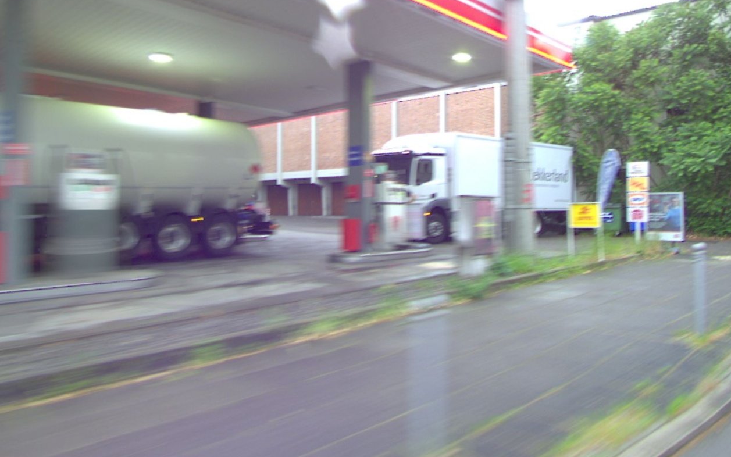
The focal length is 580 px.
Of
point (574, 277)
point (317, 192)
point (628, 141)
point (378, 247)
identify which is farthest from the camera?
point (317, 192)

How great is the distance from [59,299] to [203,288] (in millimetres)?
2074

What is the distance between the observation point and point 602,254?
12406 mm

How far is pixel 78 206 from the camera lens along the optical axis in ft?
27.8

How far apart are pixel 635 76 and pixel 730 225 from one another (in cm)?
659

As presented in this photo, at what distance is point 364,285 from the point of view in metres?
9.56

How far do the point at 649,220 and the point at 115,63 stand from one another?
14517mm

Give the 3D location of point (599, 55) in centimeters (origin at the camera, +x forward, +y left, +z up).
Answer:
(2446, -965, 692)

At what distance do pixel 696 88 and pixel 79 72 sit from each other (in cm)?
2204

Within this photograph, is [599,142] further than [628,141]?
Yes

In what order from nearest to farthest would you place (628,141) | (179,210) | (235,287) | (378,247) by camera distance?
(235,287)
(179,210)
(378,247)
(628,141)

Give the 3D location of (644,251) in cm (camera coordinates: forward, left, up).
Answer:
(1404, -644, -49)

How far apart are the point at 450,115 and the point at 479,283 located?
2717 centimetres

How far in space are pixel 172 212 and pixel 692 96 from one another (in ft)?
65.7

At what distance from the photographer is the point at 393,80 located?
15919 millimetres

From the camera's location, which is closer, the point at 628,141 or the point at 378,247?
the point at 378,247

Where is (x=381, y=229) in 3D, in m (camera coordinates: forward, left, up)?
(14.08, -0.37, -0.01)

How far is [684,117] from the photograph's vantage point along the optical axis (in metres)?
24.8

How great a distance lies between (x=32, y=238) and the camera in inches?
404

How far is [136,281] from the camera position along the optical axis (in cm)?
883

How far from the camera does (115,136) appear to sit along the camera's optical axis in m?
11.6

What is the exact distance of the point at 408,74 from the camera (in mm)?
14896

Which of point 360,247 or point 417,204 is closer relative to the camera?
point 360,247
